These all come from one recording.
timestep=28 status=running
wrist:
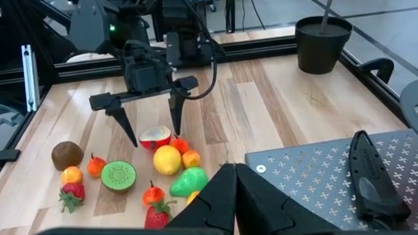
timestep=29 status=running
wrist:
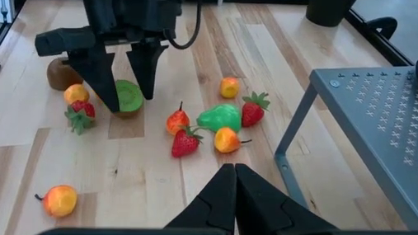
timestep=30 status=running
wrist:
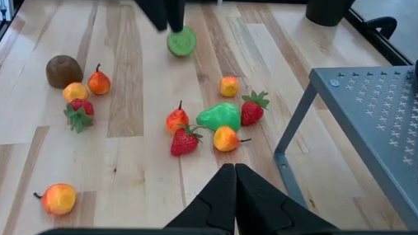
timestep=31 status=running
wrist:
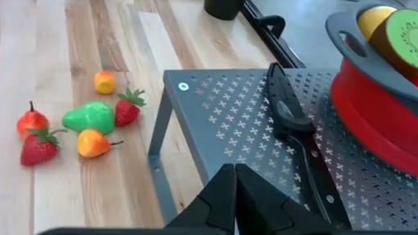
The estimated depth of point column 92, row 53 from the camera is 17.0 in.
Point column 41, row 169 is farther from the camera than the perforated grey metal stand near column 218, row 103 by 2.2 in.
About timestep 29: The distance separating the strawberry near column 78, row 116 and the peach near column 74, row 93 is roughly 1.6 in.
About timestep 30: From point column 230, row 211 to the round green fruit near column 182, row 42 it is 16.8 in.
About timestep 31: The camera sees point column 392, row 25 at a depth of 7.5 in.
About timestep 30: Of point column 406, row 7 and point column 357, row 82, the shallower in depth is point column 357, row 82.
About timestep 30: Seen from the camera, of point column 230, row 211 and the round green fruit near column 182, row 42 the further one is the round green fruit near column 182, row 42.
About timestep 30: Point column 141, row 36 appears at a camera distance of 20.1 in.
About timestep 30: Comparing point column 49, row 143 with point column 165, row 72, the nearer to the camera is point column 49, row 143.
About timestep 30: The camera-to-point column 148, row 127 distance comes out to 14.2 in.
